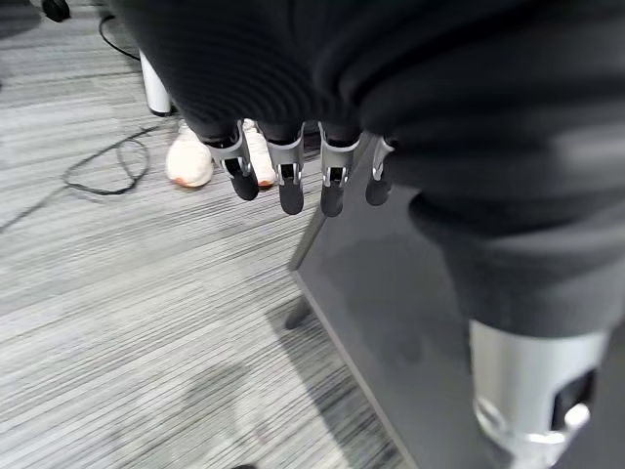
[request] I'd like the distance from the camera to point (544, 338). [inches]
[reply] approx. 2.8in
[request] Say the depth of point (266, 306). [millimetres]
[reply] approx. 626mm
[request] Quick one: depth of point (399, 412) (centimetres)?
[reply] approx. 38.1cm
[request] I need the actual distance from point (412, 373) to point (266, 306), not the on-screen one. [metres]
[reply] approx. 0.365m
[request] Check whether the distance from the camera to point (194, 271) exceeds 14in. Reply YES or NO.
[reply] YES
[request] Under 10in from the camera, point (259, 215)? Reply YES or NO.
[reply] NO
